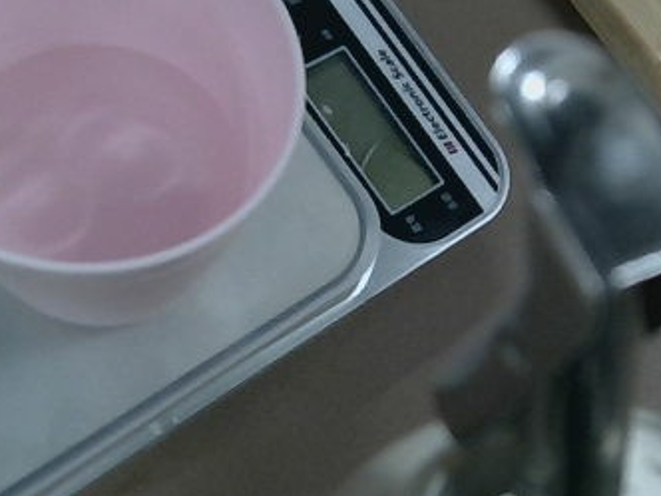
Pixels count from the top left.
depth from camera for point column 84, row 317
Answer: about 22.1 centimeters
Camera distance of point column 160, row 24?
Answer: about 20.9 centimeters
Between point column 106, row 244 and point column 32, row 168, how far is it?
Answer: about 2.6 centimeters
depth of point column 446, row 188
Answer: about 28.6 centimeters
